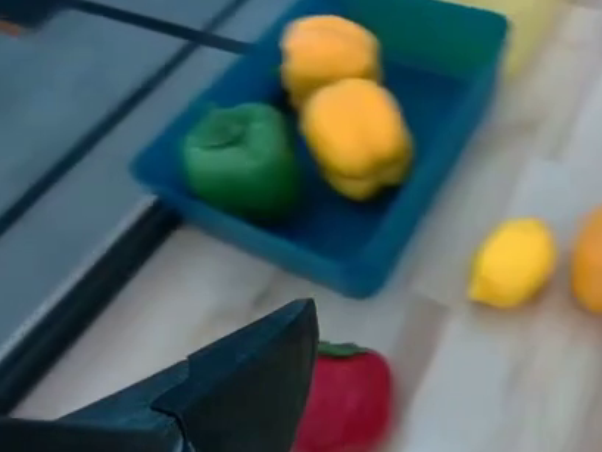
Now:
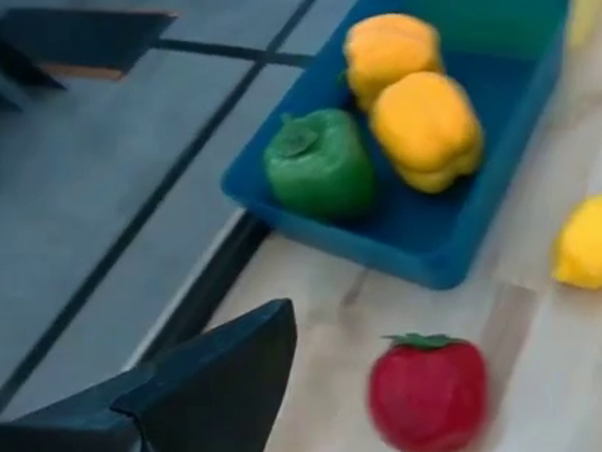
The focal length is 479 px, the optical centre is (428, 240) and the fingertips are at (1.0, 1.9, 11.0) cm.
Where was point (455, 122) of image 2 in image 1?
[386, 133]
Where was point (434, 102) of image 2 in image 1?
[368, 110]
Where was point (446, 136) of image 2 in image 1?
[376, 145]
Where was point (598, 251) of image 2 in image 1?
[511, 273]
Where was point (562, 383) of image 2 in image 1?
[467, 398]
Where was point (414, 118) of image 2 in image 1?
[345, 123]
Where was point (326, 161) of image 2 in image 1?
[249, 156]
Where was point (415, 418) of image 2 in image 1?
[316, 428]
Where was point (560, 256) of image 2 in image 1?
[475, 275]
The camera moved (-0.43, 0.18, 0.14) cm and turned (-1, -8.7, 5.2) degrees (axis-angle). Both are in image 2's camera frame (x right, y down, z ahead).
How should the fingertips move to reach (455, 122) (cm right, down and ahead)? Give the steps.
In image 1: (386, 133)
Lens distortion: small
Corrected for the turn = (386, 133) rotated by (1, 8.7, -5.2) degrees = (449, 126)
Disparity in x = 449 - 455 = -6 px, too small to triangulate
Depth by eye ~ 32.5 cm
Right of the camera = (x - centre x) * depth / focal length = (455 - 428) * 32.5 / 479 = 1.8 cm
Down from the camera = (y - centre y) * depth / focal length = (122 - 240) * 32.5 / 479 = -8.0 cm
Offset = (right, down, depth) - fingertips = (1.8, -8.0, 32.5) - (1.0, 1.9, 11.0) = (0.8, -9.9, 21.5) cm
Is that point where the fingertips would close? no
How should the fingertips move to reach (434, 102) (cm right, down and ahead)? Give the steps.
In image 1: (368, 110)
Lens distortion: small
Corrected for the turn = (368, 110) rotated by (1, 8.7, -5.2) degrees = (429, 105)
Disparity in x = 429 - 434 = -5 px, too small to triangulate
Depth by eye ~ 32.8 cm
Right of the camera = (x - centre x) * depth / focal length = (434 - 428) * 32.8 / 479 = 0.4 cm
Down from the camera = (y - centre y) * depth / focal length = (102 - 240) * 32.8 / 479 = -9.4 cm
Offset = (right, down, depth) - fingertips = (0.4, -9.4, 32.8) - (1.0, 1.9, 11.0) = (-0.6, -11.3, 21.8) cm
Is that point where the fingertips would close? no
